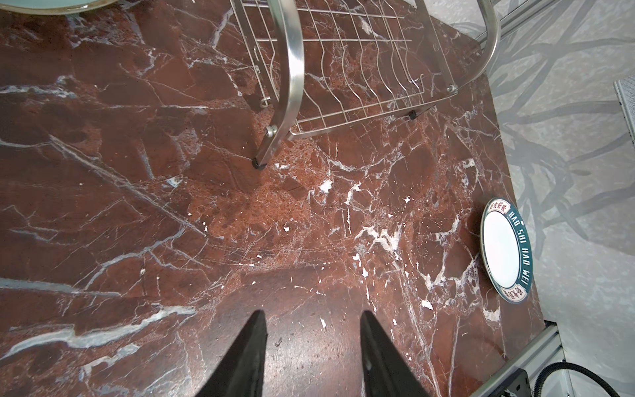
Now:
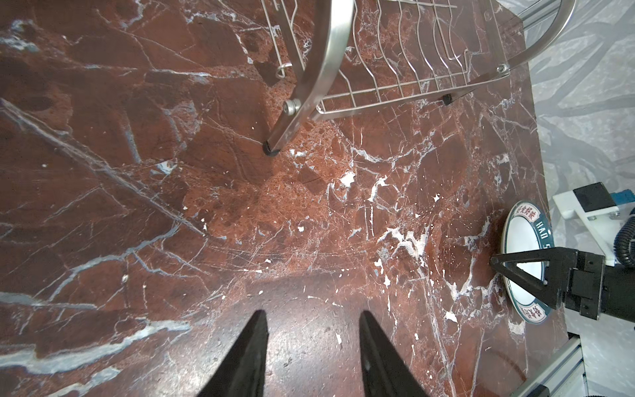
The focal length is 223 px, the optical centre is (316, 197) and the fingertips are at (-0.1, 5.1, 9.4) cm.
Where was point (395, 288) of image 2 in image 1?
[373, 279]
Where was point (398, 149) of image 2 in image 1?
[370, 159]
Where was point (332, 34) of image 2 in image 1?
[292, 78]
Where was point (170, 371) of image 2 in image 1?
[179, 348]
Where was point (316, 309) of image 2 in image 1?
[302, 297]
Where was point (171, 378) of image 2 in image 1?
[181, 354]
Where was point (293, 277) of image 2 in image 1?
[281, 269]
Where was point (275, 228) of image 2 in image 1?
[264, 228]
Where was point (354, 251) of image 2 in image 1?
[334, 247]
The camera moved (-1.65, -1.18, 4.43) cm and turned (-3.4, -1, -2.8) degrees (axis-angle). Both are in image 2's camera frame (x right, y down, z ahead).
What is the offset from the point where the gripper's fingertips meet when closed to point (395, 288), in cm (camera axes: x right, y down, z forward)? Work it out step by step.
In image 1: (373, 279)
Lens distortion: small
Corrected for the turn = (373, 279) rotated by (3.4, 1, 2.8) degrees = (372, 267)
Parallax in x = 372 - 395 = -23 px
Pixels from centre = 372 - 316 = 56 px
Depth = (focal length · move right - pixels from centre · move ahead) / parallax = (223 · (-1.65) - 56 · 4.43) / (-23) = (-367.95 - 248.08) / (-23) = -616.03 / (-23) = 26.8 cm
Right of the camera ≈ 9.5 cm
Down from the camera ≈ 10.2 cm
From the fingertips = (right, down, depth) - fingertips = (9.5, 10.2, 26.8) - (-0.1, 5.1, 9.4) = (9.6, 5.1, 17.4) cm
Is that point where the fingertips would close? no
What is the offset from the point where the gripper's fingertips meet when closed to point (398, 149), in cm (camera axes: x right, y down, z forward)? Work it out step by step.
In image 1: (370, 159)
Lens distortion: small
Corrected for the turn = (370, 159) rotated by (3.4, 1, 2.8) degrees = (377, 148)
Parallax in x = 377 - 398 = -21 px
Pixels from centre = 377 - 316 = 61 px
Depth = (focal length · move right - pixels from centre · move ahead) / parallax = (223 · (-1.65) - 61 · 4.43) / (-21) = (-367.95 - 270.23) / (-21) = -638.18 / (-21) = 30.4 cm
Right of the camera ≈ 11.2 cm
Down from the camera ≈ -6.1 cm
From the fingertips = (right, down, depth) - fingertips = (11.2, -6.1, 30.4) - (-0.1, 5.1, 9.4) = (11.3, -11.2, 21.0) cm
Is that point where the fingertips would close? no
